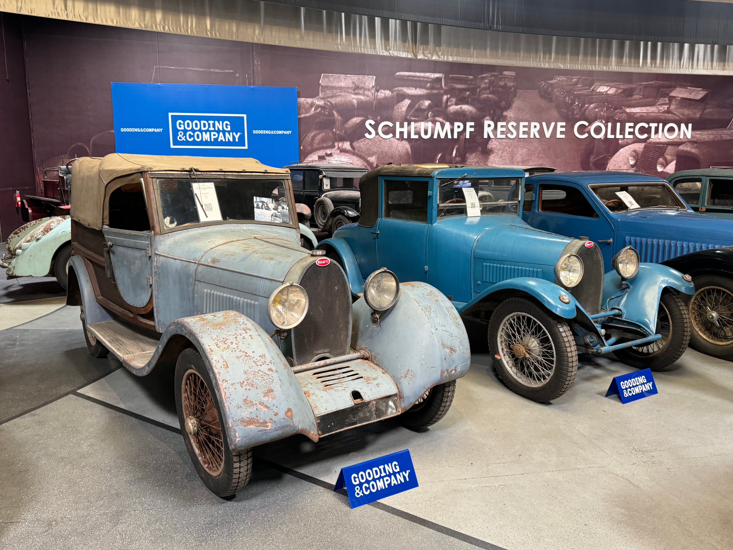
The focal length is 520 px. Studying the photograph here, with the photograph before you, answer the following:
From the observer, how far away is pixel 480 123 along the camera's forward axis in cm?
1233

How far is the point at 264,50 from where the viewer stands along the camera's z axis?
1104 centimetres

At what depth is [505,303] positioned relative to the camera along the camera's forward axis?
151 inches

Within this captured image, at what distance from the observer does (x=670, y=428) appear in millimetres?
3302

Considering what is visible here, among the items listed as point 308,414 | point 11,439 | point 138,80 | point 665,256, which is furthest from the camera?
point 138,80

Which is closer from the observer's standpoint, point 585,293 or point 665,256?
point 585,293

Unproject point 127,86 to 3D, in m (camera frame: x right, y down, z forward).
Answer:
(-4.95, -3.91, 10.56)

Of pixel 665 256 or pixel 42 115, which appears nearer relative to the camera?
pixel 665 256

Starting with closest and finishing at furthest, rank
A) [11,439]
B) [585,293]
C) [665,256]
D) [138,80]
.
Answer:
[11,439] → [585,293] → [665,256] → [138,80]

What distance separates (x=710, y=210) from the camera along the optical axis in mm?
6346

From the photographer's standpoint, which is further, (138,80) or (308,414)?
(138,80)

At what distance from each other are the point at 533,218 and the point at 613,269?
1.56 metres

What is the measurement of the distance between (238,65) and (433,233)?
8.50 m

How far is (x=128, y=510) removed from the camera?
241 centimetres

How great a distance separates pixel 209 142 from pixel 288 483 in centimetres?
963

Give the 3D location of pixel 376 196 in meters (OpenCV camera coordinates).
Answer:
(0.10, -0.76, 4.96)

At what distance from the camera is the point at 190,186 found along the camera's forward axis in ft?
11.8

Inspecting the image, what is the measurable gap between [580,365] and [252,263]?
2.96 metres

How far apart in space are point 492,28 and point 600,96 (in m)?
4.85

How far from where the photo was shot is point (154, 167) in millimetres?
3472

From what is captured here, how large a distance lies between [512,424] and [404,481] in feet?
3.41

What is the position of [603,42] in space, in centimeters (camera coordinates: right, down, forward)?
(527, -516, 1135)

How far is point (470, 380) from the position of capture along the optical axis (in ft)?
13.2
